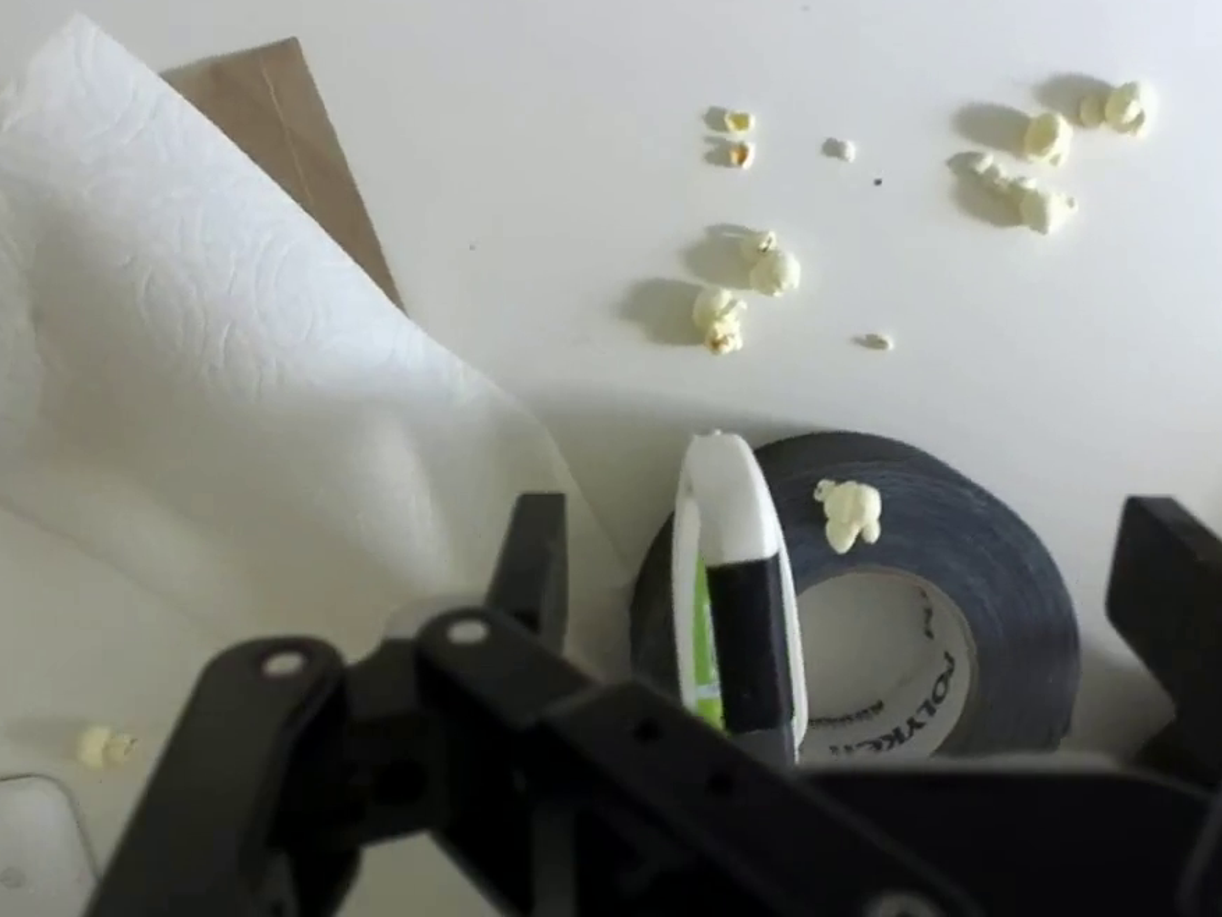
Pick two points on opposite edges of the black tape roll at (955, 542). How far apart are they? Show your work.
Physical span ≈ 13.7 cm
Edges: (803, 436), (1066, 731)
Apparent span = √((1066 - 803)² + (731 - 436)²) = 395 px
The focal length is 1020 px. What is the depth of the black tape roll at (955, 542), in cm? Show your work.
Depth = focal length · physical span / apparent span = 1020 · 13.7 / 395 = 35.4 cm
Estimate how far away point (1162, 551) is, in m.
0.145
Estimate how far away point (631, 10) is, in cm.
35.4
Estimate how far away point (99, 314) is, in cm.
32.5
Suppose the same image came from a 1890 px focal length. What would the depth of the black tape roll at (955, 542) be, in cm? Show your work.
Depth = focal length · physical span / apparent span = 1890 · 13.7 / 395 = 65.6 cm
